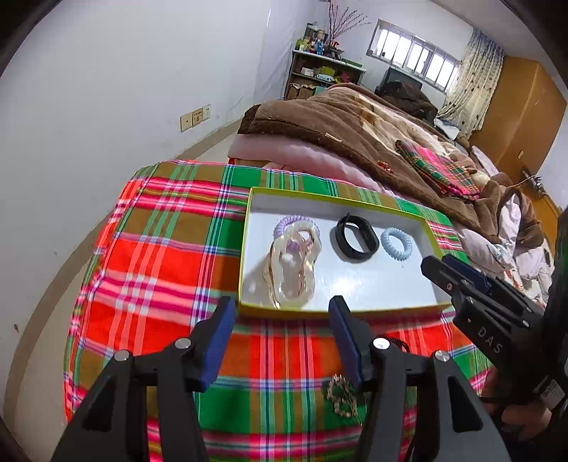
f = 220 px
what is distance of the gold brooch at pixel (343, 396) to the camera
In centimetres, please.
roughly 16.0 cm

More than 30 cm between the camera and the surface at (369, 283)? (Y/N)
N

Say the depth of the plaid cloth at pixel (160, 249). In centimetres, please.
roughly 21.7 cm

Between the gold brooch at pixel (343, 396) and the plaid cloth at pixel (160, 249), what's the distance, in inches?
roughly 9.5 in

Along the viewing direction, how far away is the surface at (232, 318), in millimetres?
roughly 107 mm

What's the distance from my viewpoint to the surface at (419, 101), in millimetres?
roughly 1533 mm

